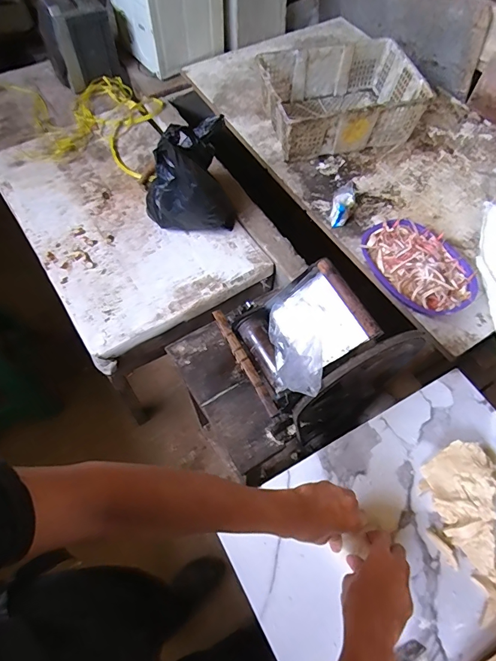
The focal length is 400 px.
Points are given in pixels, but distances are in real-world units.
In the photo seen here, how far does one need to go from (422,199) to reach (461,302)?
16.54 inches

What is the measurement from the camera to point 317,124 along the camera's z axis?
3.963ft

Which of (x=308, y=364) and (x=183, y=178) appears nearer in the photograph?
(x=308, y=364)

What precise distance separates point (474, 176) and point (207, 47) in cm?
109.7

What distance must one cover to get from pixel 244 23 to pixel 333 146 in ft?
2.359

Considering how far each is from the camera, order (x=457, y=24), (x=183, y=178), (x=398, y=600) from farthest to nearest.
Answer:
(x=457, y=24) → (x=183, y=178) → (x=398, y=600)

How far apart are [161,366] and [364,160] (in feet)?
3.424

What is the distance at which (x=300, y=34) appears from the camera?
1.746 metres

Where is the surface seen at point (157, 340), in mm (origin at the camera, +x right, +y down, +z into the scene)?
(-243, 28, 1091)

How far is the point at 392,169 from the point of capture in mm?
1303

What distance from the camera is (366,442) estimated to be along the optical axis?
66.2 centimetres

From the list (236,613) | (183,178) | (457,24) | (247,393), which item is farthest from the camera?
(457,24)

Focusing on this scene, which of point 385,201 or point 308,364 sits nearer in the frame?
point 308,364

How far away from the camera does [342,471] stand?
0.637 m

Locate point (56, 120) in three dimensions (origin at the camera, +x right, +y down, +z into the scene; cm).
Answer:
(-70.9, -77.5, 149.5)

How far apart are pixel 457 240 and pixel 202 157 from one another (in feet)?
2.541

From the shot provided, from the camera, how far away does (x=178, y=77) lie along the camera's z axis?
1.589m

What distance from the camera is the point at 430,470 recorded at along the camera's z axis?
24.79 inches

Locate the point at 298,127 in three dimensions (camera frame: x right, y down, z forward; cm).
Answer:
(15.0, -60.3, 120.0)

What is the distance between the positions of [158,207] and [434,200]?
829 millimetres

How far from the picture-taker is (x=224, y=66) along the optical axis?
1.574 meters

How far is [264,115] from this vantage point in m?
1.442

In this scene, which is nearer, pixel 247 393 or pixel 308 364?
pixel 308 364
